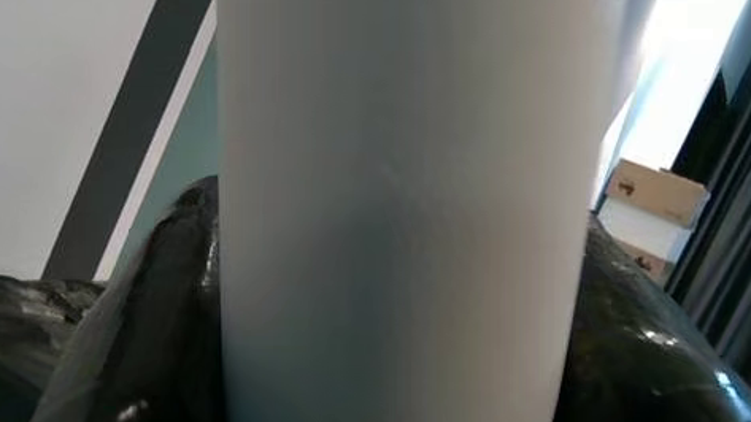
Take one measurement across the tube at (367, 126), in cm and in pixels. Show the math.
Physical span ~ 3.5 cm
Endpoints: (221, 126), (605, 126)
Apparent span = 605 - 221 = 384 px
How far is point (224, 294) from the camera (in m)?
0.062
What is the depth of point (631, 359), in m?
0.054
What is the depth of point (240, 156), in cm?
5.9
